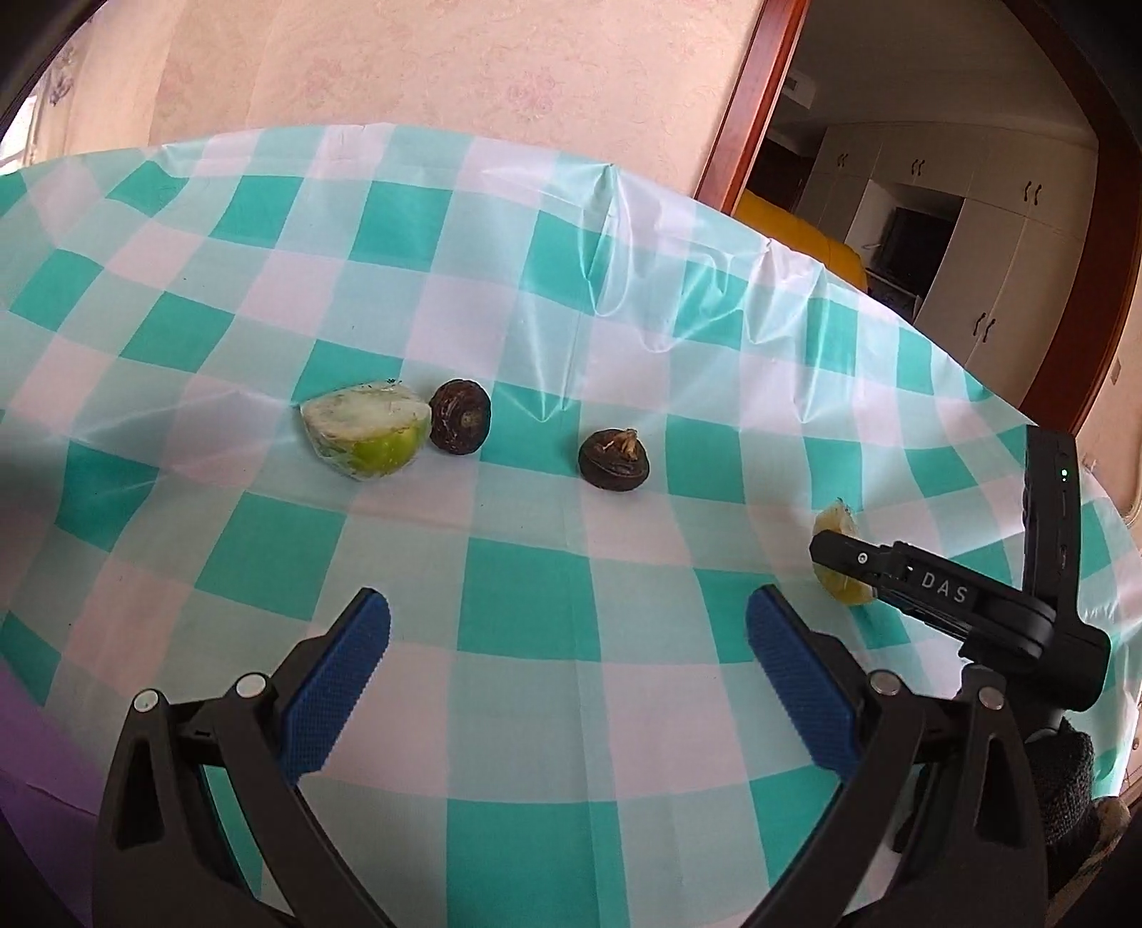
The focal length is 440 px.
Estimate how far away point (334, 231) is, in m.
0.22
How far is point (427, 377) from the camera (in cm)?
24.6
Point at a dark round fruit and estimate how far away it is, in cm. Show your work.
Location: (461, 427)
Edges: (460, 379), (460, 455)
Apparent size = 455 − 379 = 76 px
Actual size ≈ 4.0 cm
Distance = focal length × actual size / apparent size = 440 × 4.0 / 76 = 23.2 cm
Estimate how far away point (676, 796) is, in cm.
12.3
